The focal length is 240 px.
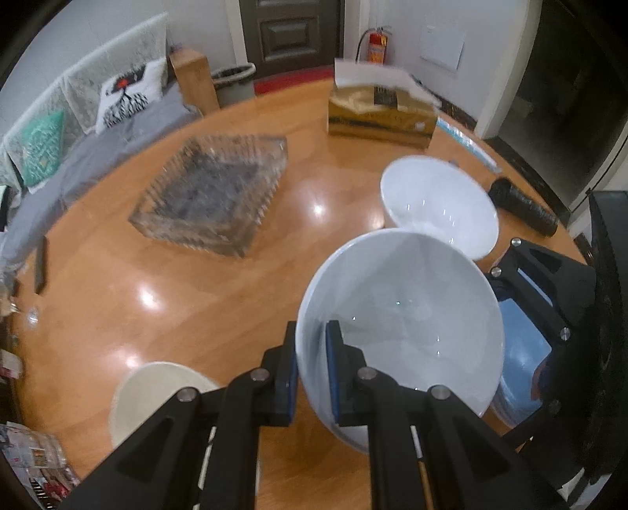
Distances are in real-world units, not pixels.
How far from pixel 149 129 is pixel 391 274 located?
0.942 m

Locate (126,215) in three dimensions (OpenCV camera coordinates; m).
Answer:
(-0.272, -0.072, 0.267)

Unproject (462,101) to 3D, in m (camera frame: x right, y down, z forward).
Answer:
(1.003, -1.098, 1.095)

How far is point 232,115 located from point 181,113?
0.478 metres

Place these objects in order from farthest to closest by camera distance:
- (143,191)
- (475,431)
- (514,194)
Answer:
1. (143,191)
2. (514,194)
3. (475,431)

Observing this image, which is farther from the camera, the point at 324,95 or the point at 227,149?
the point at 324,95

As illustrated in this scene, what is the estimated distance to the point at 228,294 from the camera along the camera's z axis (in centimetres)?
21.4

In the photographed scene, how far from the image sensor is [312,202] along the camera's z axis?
261mm

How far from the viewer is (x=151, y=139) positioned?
60.0 centimetres

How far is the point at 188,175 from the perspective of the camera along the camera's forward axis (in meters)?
0.271

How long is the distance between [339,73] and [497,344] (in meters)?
0.349

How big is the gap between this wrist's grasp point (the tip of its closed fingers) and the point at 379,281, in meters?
0.051

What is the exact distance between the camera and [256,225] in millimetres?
232

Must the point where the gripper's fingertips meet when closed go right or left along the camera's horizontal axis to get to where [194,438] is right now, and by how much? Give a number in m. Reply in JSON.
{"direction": "left", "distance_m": 0.037}

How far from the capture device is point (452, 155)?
0.310 meters

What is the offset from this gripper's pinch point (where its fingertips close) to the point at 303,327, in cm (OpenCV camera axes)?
(-0.4, -0.7, -2.7)

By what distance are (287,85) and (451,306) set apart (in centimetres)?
188.4

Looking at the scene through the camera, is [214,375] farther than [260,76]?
No

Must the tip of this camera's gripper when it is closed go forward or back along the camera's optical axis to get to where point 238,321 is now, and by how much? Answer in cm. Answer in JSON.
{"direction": "forward", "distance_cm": 7.2}

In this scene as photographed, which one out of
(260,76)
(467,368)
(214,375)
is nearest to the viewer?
(467,368)

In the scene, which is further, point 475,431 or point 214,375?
point 214,375

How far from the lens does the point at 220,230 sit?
0.643 ft

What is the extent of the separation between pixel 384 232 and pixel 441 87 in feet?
5.964

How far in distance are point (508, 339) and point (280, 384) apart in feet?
0.759

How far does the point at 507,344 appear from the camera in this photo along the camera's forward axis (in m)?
0.171

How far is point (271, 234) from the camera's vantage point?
0.797ft

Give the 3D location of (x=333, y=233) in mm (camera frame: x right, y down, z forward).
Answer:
(20, -32, 242)
